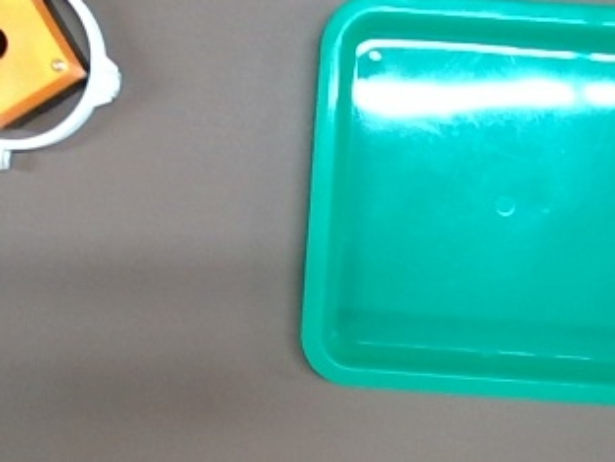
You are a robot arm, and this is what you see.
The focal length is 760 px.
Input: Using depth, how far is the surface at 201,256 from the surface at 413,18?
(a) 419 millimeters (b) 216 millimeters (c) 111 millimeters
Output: b
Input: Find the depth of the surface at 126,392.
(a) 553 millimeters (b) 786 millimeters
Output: a
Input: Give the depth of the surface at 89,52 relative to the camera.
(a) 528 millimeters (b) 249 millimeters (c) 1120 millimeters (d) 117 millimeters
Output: a
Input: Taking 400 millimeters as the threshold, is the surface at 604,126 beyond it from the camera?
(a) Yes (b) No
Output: a
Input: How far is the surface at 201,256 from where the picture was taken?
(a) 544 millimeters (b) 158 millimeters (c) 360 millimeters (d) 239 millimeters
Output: a
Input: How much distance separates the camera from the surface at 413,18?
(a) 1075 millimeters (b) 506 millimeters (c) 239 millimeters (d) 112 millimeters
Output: b
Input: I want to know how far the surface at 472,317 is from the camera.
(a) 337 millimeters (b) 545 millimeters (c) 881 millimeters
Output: b
